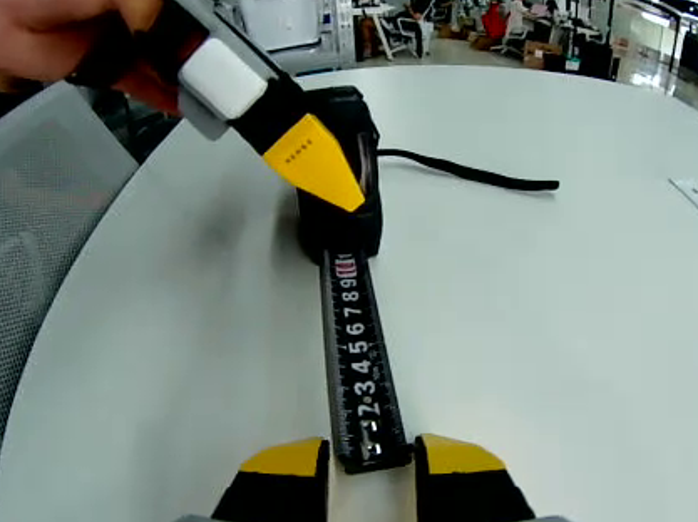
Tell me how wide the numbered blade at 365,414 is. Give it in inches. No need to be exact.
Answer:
1 in
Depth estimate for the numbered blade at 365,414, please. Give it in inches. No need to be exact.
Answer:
5 in
